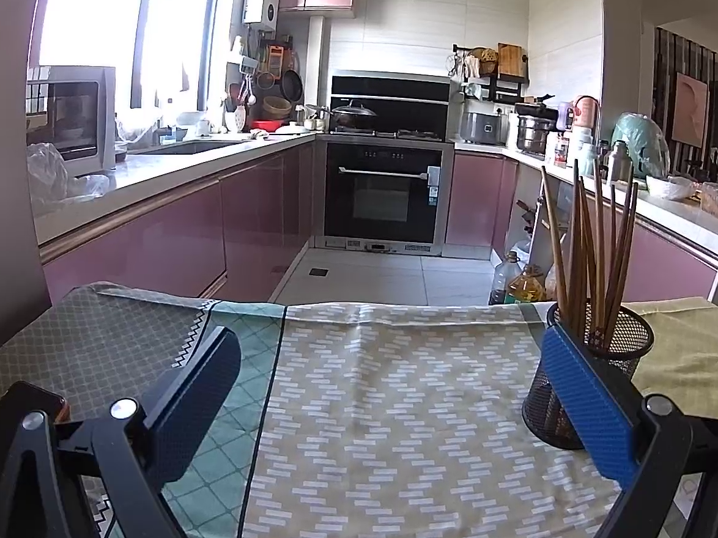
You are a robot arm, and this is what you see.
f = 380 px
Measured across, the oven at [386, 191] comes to 0.83 meters.
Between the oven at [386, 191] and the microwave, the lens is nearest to the microwave.
